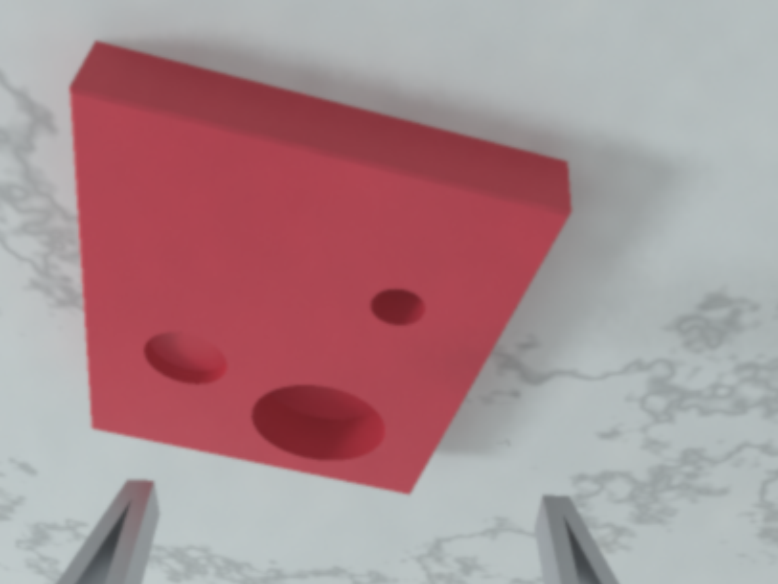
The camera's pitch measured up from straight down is 47°.
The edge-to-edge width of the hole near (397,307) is 1 centimeter.
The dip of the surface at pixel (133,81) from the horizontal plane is 90°.
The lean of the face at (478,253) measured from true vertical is 90°.
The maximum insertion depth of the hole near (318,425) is 1 centimeter.
